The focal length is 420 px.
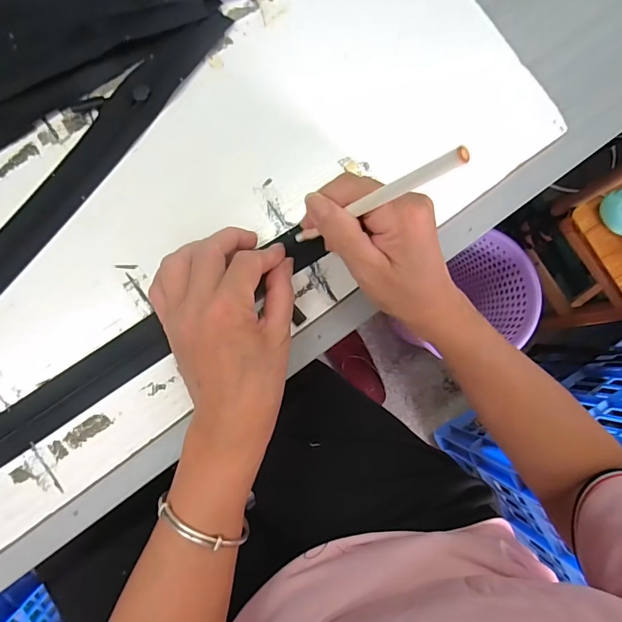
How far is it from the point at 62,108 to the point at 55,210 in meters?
0.076

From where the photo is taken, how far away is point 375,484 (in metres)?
0.402

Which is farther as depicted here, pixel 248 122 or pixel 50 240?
pixel 248 122

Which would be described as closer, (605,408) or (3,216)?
(3,216)

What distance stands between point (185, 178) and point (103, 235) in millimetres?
72

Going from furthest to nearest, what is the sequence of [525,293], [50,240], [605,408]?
[525,293]
[605,408]
[50,240]

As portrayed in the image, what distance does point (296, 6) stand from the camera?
0.337m

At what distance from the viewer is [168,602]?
0.256 metres

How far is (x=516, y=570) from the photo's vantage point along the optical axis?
0.335m

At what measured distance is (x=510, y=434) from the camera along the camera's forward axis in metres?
0.323

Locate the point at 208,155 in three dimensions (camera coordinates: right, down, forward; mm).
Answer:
(-77, -117, 316)

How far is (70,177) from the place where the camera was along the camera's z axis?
30.2cm

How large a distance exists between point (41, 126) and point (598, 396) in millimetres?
872

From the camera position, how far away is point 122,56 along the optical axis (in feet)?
1.016

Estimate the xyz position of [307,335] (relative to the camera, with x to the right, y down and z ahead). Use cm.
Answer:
(-0.2, 1.9, 32.3)

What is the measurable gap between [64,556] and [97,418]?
0.197 meters

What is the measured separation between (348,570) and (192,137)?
349mm

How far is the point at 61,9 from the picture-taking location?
0.300 m

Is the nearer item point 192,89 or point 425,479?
point 192,89

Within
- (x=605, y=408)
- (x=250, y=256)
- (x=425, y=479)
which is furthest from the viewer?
(x=605, y=408)

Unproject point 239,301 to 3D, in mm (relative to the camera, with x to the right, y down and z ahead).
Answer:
(-42, -6, 247)

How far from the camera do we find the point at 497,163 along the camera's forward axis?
0.344 m

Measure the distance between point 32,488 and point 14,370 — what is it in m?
0.079
